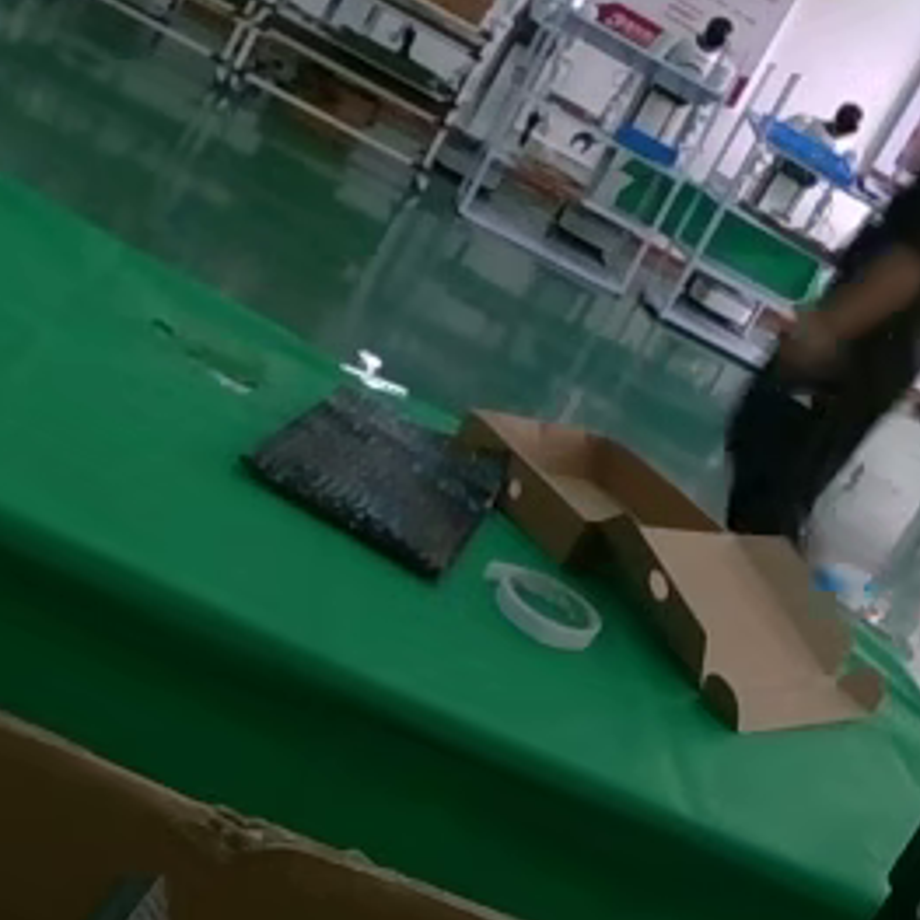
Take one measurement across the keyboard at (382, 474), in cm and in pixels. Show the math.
Physical size ≈ 17.7 cm
Edge pixels: (289, 421), (477, 529)
Apparent size = √((477 − 289)² + (529 − 421)²) = 217 px
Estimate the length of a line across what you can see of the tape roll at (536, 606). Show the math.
Physical size ≈ 9.7 cm
Edge pixels: (484, 579), (597, 636)
Apparent size = √((597 − 484)² + (636 − 579)²) = 127 px
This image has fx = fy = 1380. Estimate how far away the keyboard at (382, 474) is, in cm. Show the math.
Distance = focal length × physical size / apparent size = 1380 × 17.7 / 217 = 112.6 cm
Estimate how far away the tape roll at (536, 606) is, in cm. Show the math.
Distance = focal length × physical size / apparent size = 1380 × 9.7 / 127 = 105.4 cm
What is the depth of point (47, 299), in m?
1.111
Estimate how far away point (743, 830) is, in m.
0.924
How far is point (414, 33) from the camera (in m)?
6.890
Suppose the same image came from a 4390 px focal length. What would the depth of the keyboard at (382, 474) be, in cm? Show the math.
Distance = focal length × physical size / apparent size = 4390 × 17.7 / 217 = 358.1 cm
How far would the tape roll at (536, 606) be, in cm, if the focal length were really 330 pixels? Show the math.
Distance = focal length × physical size / apparent size = 330 × 9.7 / 127 = 25.2 cm
